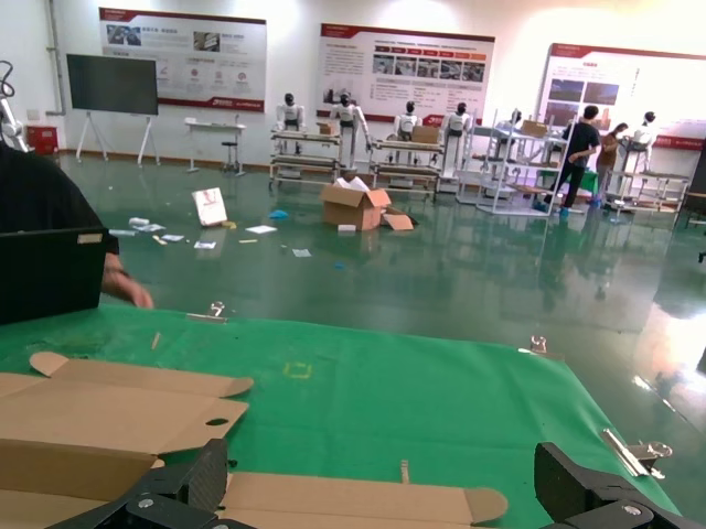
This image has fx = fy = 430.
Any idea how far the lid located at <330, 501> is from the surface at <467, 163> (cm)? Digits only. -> 587.5
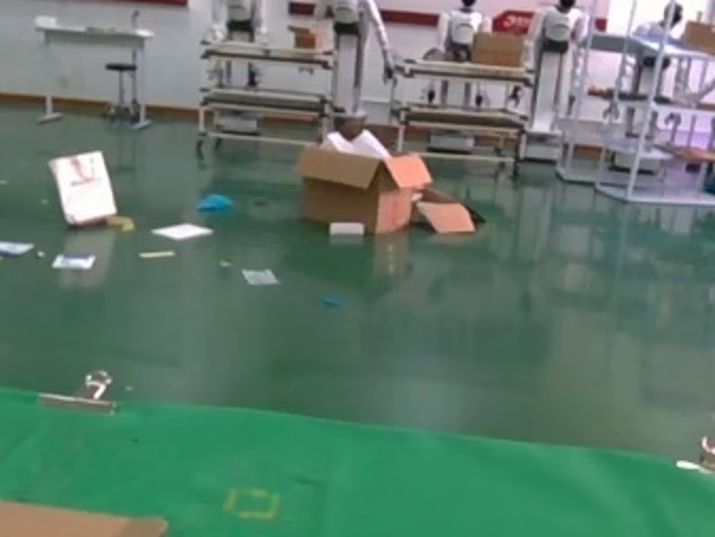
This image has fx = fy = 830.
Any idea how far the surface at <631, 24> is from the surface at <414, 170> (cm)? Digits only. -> 244.5
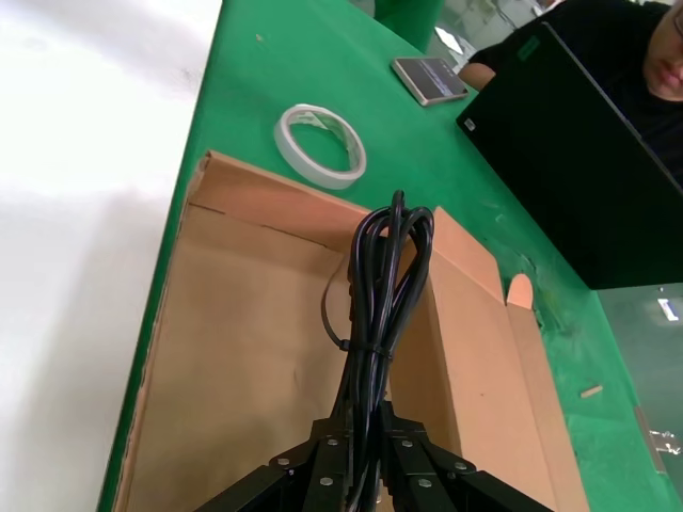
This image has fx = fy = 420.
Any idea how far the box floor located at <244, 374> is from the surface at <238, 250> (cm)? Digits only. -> 8.8
